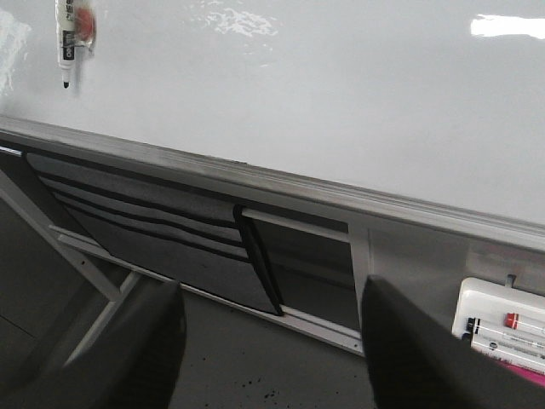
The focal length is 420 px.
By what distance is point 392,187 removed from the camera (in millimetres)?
311

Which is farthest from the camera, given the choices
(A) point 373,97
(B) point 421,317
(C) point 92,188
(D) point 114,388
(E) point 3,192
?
(E) point 3,192

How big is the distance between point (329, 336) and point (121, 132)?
0.45 meters

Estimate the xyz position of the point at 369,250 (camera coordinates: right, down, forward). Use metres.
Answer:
(0.095, 0.056, 0.428)

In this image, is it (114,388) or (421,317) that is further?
(421,317)

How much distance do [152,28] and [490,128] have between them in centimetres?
28.4

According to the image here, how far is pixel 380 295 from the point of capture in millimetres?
101

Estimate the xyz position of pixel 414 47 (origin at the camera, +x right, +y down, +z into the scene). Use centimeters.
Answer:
(9.1, -9.7, 27.6)

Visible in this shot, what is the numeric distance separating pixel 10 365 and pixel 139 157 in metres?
1.03

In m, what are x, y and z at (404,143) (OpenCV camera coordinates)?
(0.091, -0.037, 0.297)

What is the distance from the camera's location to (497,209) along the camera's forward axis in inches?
11.09

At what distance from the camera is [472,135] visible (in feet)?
0.90

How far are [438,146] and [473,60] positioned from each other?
0.06m

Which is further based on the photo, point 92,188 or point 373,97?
point 92,188

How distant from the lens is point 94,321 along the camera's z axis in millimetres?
1277

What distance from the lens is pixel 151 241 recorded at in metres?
0.66

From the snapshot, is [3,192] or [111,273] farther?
[111,273]

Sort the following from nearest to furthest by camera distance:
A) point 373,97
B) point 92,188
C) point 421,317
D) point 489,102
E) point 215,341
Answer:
point 421,317
point 489,102
point 373,97
point 92,188
point 215,341

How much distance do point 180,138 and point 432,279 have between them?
0.945ft

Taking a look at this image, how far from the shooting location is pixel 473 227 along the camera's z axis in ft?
0.95

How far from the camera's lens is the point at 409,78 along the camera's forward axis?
0.929 ft

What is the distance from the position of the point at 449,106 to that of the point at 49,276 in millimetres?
1168

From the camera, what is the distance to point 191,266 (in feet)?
2.23
